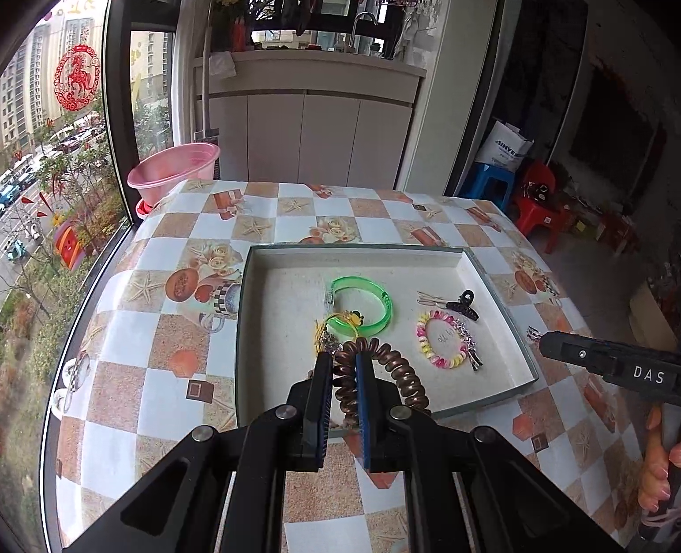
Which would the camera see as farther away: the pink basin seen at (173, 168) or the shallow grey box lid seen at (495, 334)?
pink basin
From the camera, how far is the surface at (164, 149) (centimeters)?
116.8
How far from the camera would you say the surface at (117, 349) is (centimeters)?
20.3
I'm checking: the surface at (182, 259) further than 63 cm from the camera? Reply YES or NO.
NO
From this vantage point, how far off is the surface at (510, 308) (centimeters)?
33.8
